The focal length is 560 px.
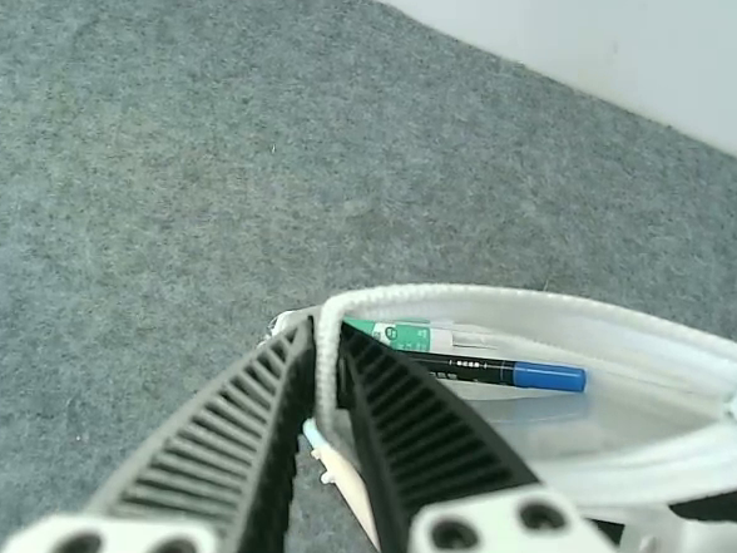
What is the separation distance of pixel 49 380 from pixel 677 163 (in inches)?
17.57

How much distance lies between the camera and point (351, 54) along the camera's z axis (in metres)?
0.426

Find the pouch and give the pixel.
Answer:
[503, 300]

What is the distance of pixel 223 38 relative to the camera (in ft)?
1.354

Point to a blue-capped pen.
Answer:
[503, 370]

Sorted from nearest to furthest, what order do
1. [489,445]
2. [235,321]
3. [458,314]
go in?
1. [489,445]
2. [458,314]
3. [235,321]

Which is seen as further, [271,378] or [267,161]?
[267,161]

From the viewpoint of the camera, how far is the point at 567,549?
2.73 inches

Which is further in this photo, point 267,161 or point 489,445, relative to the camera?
point 267,161

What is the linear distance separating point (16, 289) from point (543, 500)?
319mm

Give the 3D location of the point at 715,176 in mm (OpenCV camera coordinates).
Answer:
(266, -77, 432)

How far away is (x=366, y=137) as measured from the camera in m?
0.396

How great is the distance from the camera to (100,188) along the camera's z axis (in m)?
0.343

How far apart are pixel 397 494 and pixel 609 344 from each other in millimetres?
104

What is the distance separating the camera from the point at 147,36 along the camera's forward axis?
0.401 m

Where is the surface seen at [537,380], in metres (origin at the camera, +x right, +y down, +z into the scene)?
(0.049, 0.030, 0.163)

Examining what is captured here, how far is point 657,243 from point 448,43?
0.715 feet

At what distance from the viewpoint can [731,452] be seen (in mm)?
153

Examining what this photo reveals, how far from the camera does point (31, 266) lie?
0.318 m
